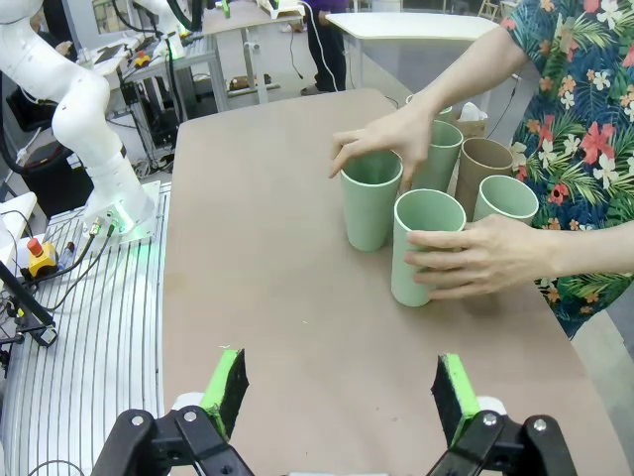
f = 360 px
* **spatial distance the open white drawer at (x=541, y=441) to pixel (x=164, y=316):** no open white drawer in this image
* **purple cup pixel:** not visible
